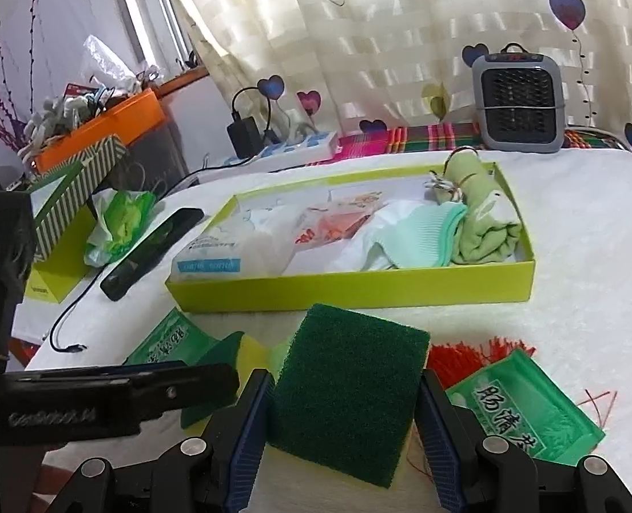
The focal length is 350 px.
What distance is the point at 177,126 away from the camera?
0.705m

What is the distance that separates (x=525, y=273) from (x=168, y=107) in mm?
748

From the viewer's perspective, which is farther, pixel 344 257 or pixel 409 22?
pixel 409 22

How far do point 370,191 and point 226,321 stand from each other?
17.9cm

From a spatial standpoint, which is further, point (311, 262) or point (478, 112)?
point (478, 112)

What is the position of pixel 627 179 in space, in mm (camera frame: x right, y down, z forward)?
(334, -95, 265)

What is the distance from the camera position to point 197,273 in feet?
0.873

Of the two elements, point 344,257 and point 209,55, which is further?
point 209,55

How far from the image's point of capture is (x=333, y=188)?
13.55 inches

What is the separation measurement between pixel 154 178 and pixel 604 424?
77.5 centimetres

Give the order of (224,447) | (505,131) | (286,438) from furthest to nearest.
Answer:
1. (505,131)
2. (286,438)
3. (224,447)

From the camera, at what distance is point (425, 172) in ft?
1.036

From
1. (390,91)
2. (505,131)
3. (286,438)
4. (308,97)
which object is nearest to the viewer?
(286,438)

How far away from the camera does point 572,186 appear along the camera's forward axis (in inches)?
11.16

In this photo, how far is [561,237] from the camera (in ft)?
0.771

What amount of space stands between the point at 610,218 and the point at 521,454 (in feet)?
0.942

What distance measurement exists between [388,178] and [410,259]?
0.126 meters

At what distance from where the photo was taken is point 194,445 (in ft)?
0.243

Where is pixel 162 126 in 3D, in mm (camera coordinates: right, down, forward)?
(-329, -283, 666)

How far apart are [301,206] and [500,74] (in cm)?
30.0

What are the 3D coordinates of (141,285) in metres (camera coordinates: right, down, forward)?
(-0.203, 0.029, 0.372)

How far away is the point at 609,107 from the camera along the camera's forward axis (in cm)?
38.2

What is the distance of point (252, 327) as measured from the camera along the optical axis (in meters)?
0.257
